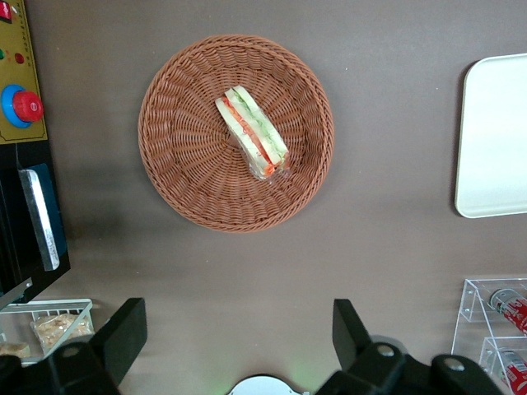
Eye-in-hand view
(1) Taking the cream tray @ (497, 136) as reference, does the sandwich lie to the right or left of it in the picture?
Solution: left
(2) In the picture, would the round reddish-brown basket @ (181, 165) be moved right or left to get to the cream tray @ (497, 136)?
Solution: right
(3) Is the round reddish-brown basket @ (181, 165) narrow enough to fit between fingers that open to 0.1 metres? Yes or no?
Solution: no
